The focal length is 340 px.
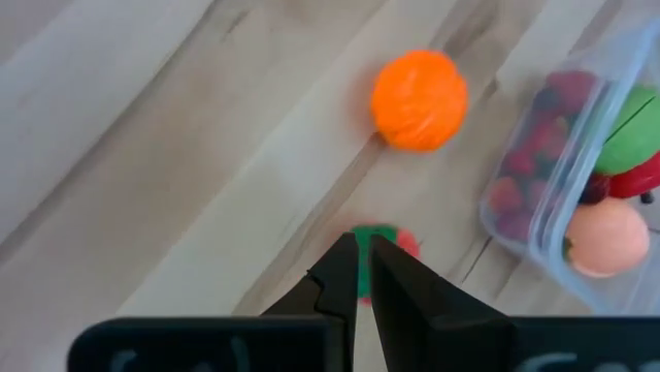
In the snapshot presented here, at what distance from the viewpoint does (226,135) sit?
0.515 feet

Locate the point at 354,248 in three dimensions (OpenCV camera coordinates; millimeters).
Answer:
(6, 16, 92)

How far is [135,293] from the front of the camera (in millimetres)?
149

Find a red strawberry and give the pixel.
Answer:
[400, 246]

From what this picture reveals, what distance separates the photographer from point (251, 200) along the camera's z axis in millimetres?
166

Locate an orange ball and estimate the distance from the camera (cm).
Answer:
(419,100), 15.9 cm

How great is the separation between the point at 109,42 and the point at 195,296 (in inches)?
4.57

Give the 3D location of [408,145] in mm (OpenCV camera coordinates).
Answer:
(38, -22, 166)

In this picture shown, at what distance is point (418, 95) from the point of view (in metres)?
0.159

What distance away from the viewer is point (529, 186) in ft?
0.660

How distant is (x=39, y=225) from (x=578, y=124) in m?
0.270

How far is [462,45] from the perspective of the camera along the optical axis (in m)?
0.212

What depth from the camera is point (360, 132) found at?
189mm

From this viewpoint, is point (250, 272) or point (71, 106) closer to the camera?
point (71, 106)

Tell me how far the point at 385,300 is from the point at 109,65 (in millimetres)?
138

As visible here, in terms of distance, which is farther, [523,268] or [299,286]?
[523,268]

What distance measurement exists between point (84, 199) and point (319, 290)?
122 mm

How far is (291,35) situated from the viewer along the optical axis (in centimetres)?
16.3

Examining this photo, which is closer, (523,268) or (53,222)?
(53,222)
